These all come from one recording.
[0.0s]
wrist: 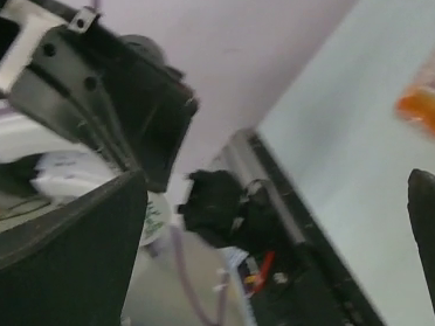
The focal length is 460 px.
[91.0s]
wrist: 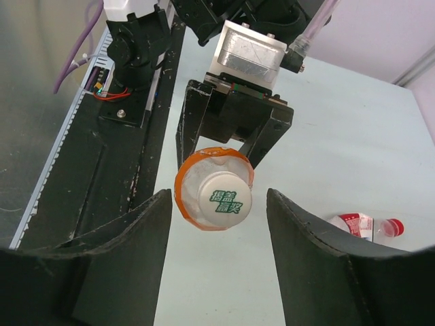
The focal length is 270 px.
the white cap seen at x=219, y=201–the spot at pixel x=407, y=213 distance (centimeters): 57.9
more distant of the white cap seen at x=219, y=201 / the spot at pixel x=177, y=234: spot at pixel x=177, y=234
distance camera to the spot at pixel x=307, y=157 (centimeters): 55.9
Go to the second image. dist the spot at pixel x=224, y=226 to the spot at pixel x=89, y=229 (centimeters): 28.4
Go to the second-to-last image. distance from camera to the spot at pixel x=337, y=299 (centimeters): 52.6
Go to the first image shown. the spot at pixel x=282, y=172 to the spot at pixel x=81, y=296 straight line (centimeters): 65.5
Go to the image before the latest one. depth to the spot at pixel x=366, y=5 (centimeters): 76.5
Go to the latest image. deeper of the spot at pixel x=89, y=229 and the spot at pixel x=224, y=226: spot at pixel x=89, y=229
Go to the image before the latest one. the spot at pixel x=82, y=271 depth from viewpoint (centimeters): 10.5
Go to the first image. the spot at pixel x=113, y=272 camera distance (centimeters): 12.3
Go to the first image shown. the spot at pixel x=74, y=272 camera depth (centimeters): 10.2
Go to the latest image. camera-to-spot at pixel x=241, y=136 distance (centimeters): 30.0
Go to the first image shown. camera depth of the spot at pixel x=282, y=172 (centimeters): 74.6
